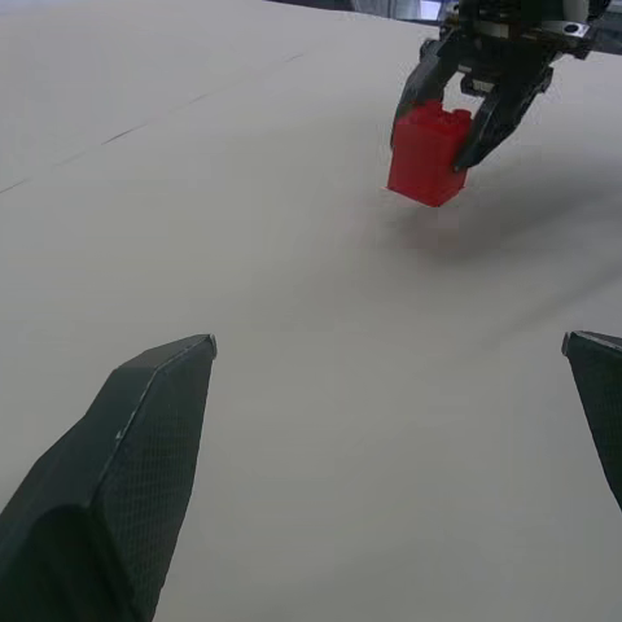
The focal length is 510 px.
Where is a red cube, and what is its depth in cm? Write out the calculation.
Pixel: (430, 135)
Opposite edges: (424, 202), (436, 100)
Size in pixels = √((436 − 424)² + (202 − 100)²) = 103 px
Real size ≈ 5.6 cm
Distance from the camera = focal length × real size ÷ size in pixels = 510 × 5.6 ÷ 103 = 27.7 cm
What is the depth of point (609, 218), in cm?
31.2
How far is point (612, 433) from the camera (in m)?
0.086
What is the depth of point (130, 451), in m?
0.064
